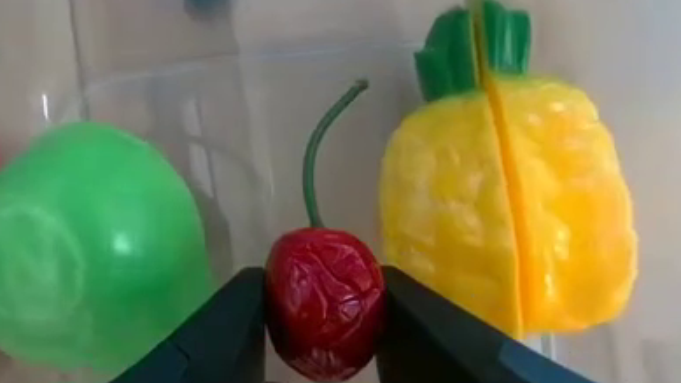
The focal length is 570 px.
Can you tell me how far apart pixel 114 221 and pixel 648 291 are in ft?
0.423

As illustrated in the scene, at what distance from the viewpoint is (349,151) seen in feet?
0.489

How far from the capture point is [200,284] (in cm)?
11.5

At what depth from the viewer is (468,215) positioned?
0.347ft

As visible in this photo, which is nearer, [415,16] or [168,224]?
[168,224]

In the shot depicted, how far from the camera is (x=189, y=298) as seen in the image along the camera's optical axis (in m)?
0.111

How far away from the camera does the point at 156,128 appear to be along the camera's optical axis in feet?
0.476

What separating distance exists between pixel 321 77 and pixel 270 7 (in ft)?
0.077

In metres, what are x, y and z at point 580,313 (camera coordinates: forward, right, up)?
(0.107, 0.042, -0.022)

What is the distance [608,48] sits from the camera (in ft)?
0.518

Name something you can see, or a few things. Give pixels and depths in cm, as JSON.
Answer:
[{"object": "small red cherry", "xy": [324, 303], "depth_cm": 9.0}, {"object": "green apple", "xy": [74, 243], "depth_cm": 9.2}, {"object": "yellow pineapple", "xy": [510, 201], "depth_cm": 10.4}]

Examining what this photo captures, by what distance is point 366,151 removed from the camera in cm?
14.9

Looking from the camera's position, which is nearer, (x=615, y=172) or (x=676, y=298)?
(x=615, y=172)

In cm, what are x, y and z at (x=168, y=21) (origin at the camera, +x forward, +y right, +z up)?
(14.9, -4.6, 4.6)

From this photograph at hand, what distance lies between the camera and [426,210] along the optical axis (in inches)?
4.31

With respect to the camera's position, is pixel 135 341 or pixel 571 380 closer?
pixel 571 380

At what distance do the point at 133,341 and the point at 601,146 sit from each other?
94 mm

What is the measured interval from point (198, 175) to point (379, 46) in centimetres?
5.8
